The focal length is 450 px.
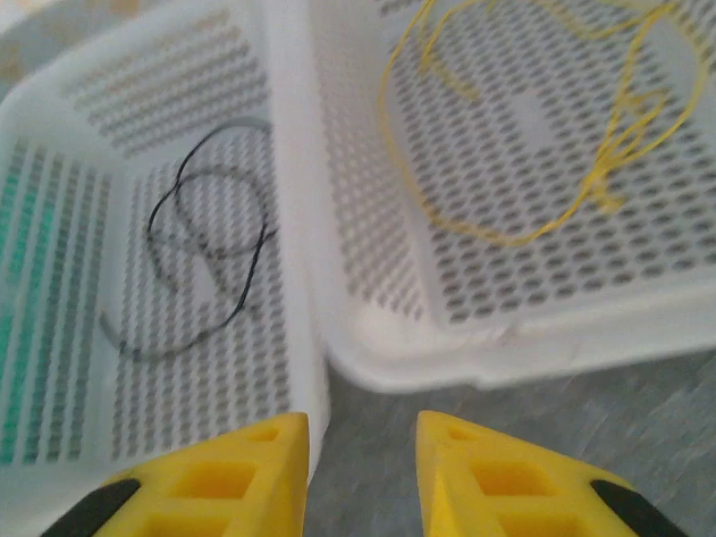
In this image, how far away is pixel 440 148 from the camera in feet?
1.051

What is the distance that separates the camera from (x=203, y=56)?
1.148ft

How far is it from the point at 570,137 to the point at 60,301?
0.396 m

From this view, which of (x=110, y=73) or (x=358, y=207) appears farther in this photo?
(x=110, y=73)

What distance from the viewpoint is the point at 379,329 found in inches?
8.12

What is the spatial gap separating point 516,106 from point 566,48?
0.057 meters

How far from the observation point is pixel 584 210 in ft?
0.882

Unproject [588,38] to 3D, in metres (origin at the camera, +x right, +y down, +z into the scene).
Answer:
(0.163, -0.163, 0.309)

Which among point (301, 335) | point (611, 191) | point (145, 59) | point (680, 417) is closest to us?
point (301, 335)

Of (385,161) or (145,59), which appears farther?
(145,59)

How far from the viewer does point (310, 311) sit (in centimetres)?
19.8

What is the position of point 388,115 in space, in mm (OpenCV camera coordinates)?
(24, -118, 341)

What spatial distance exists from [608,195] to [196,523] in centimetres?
28.2

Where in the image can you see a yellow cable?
(596, 167)

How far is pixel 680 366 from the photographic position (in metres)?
0.232

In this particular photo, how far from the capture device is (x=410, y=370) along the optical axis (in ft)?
0.571

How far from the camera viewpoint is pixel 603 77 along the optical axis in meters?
0.294

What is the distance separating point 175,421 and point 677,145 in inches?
14.87
